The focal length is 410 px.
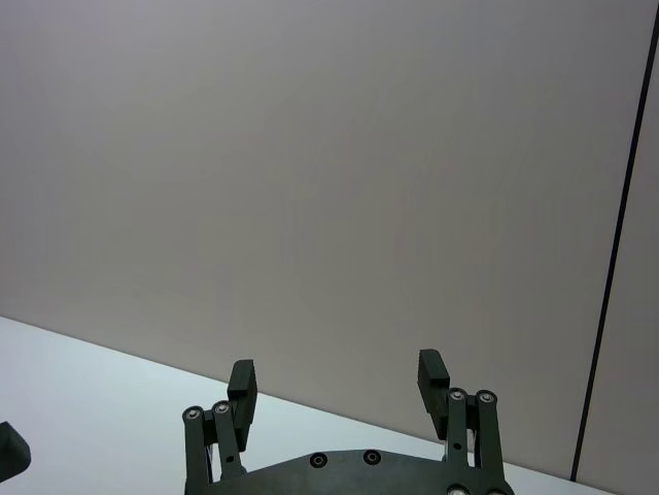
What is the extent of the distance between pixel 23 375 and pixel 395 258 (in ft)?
1.794

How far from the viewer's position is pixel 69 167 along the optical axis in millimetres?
616

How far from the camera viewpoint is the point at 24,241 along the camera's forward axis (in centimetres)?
70.2

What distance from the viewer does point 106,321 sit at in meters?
0.687

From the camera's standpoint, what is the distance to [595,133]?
37.0 centimetres

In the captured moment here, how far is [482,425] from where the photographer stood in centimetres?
13.0

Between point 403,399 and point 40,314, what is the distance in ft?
2.225

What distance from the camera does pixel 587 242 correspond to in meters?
0.396

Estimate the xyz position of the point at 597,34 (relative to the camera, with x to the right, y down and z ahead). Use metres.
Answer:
(0.232, -0.186, 0.350)

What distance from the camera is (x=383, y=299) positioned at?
19.26 inches

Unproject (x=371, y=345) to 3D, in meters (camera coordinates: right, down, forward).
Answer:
(0.050, 0.125, 0.512)

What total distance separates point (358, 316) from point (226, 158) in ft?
0.864

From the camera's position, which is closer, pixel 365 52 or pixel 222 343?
pixel 365 52

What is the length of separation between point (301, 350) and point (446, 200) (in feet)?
0.905

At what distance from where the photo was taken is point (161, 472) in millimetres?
442

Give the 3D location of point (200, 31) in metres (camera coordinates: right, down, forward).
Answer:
(-0.159, -0.261, 0.485)

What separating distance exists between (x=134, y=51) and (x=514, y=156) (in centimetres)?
48.3

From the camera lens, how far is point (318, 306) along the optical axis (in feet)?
1.712

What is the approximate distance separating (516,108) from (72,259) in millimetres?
692

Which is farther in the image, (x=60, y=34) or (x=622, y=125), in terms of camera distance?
(x=60, y=34)
